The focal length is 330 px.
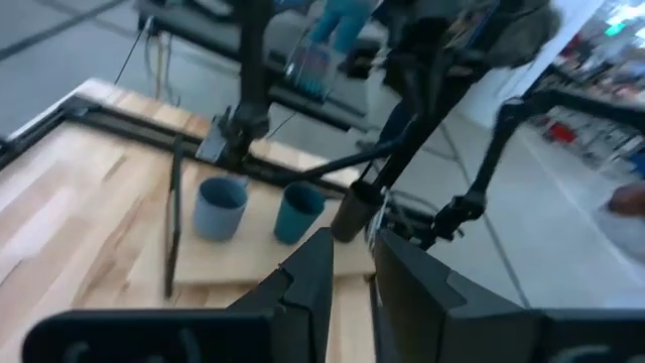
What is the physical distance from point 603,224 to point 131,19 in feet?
16.32

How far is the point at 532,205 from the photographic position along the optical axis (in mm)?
3262

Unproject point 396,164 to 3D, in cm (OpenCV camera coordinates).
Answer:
(16.6, -4.7, 76.2)

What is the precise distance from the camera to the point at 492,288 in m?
2.15

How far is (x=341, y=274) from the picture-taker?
2.129ft

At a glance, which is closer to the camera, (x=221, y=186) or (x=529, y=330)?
(x=529, y=330)

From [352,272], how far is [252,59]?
18.30 inches

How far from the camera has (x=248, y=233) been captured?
0.63 m

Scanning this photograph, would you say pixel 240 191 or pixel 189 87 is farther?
pixel 189 87

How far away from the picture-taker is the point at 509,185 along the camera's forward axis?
11.122 feet

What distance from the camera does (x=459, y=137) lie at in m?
3.75

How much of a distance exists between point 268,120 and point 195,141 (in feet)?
0.71

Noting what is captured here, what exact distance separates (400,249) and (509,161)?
14.266ft

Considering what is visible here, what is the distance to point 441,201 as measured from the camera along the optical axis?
8.600ft

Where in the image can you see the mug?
(220,208)

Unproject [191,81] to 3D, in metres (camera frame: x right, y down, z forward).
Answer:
(-1.041, -0.810, 2.538)

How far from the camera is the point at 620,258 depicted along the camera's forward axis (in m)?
3.15

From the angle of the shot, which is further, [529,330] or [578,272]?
[578,272]
